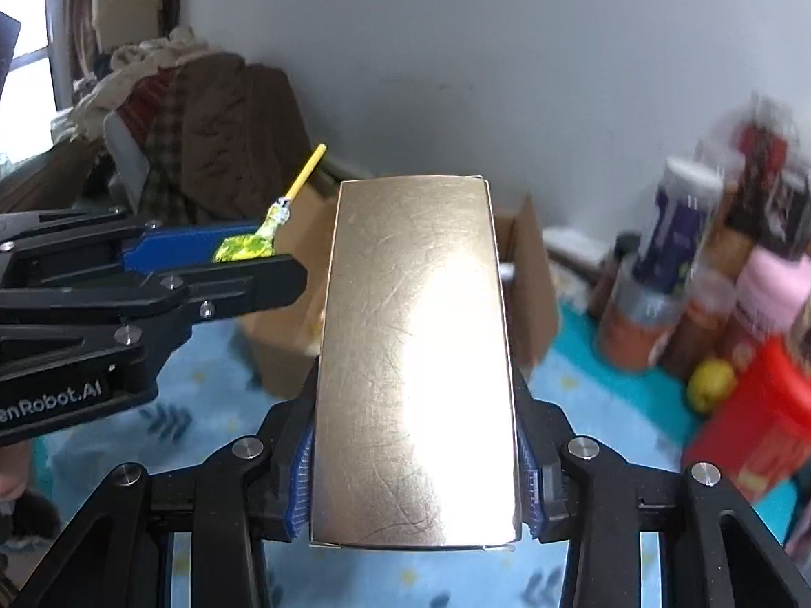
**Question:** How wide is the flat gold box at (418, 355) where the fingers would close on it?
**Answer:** About 0.044 m.

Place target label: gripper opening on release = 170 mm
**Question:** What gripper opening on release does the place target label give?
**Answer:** 170 mm

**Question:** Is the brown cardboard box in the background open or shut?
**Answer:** The brown cardboard box is open, with its flaps spread out.

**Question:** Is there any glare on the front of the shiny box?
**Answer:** Yes, a bright patch of reflected light shows on its front surface.

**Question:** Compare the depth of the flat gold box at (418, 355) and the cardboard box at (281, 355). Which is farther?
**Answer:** Probably the cardboard box.

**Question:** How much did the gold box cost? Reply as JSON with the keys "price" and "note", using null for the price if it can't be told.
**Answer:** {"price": null, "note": "The photo doesn't show what the gold box cost."}

